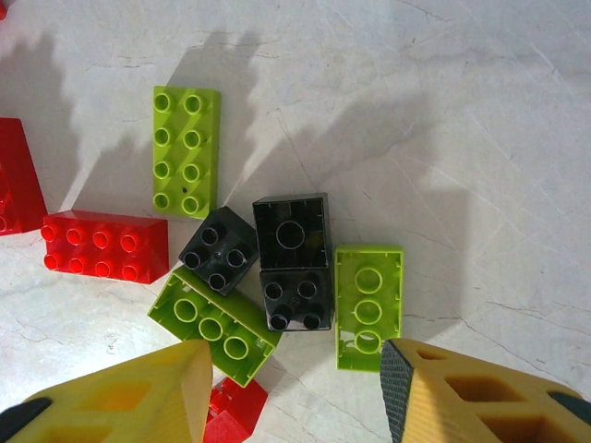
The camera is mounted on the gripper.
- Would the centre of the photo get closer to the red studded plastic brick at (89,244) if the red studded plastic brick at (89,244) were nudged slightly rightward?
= yes
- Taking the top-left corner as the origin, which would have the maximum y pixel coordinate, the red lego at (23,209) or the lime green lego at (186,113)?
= the red lego
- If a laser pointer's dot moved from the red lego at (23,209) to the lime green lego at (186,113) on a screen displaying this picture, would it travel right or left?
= right
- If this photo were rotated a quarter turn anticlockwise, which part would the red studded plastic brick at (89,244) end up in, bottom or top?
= bottom
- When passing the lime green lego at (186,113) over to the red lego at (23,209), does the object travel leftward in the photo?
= yes
